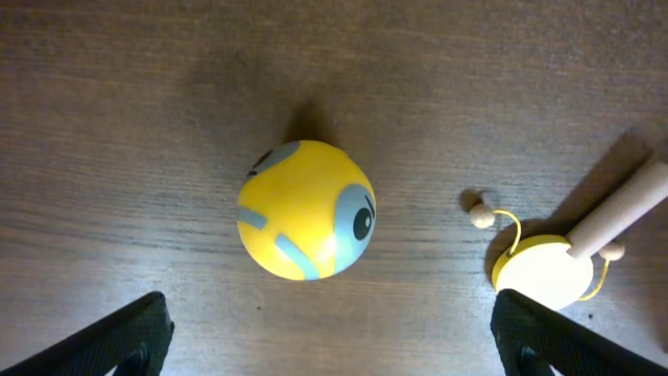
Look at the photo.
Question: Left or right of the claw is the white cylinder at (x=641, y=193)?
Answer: Right

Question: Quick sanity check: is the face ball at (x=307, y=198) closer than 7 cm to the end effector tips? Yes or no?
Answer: Yes

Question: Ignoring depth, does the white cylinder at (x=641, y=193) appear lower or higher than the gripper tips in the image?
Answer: Higher

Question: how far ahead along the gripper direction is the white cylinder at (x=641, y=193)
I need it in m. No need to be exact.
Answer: 0.07 m

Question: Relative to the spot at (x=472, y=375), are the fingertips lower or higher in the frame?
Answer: Higher

